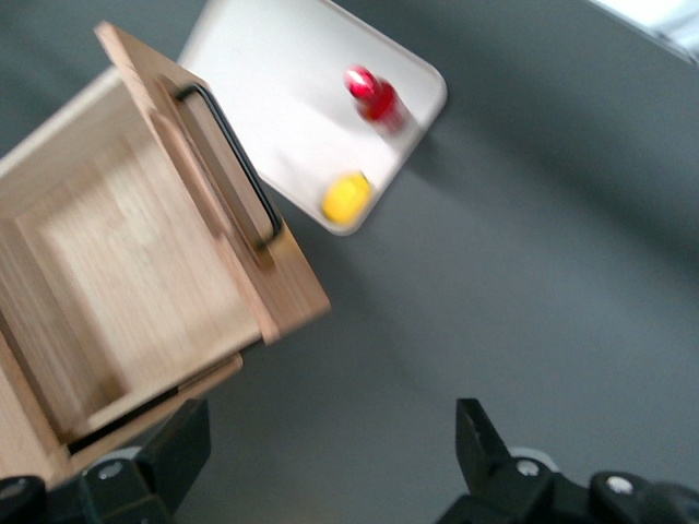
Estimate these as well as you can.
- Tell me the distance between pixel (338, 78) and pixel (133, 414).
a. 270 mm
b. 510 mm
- b. 510 mm
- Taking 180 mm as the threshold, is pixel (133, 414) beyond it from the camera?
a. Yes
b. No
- a. Yes
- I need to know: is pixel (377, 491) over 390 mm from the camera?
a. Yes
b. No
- a. Yes
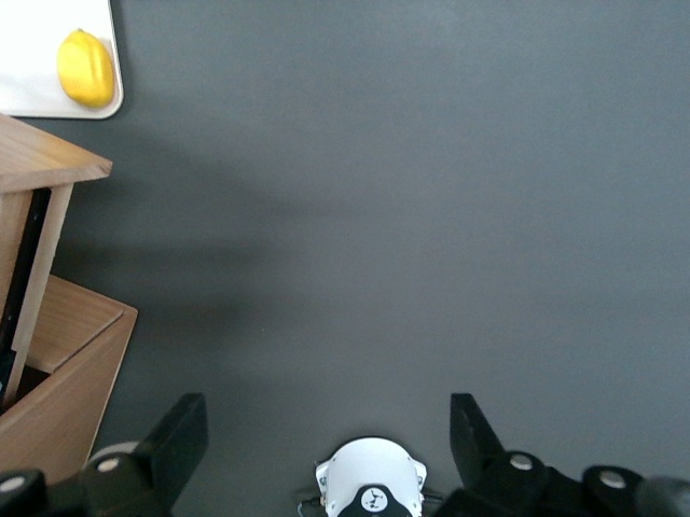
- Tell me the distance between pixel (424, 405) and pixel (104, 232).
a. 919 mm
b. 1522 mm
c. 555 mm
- c. 555 mm
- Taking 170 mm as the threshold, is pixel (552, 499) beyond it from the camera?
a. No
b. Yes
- a. No
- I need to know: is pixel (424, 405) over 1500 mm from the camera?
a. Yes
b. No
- b. No
